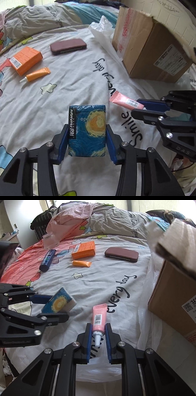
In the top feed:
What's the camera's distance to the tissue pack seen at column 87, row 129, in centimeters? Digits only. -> 9.7
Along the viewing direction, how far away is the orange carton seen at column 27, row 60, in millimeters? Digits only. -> 158
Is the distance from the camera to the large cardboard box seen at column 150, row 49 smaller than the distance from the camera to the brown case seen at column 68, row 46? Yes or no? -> Yes.
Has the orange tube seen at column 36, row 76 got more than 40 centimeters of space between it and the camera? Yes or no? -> No.
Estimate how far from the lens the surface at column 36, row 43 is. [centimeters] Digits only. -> 24.1
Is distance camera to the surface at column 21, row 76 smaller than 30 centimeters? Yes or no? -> Yes.
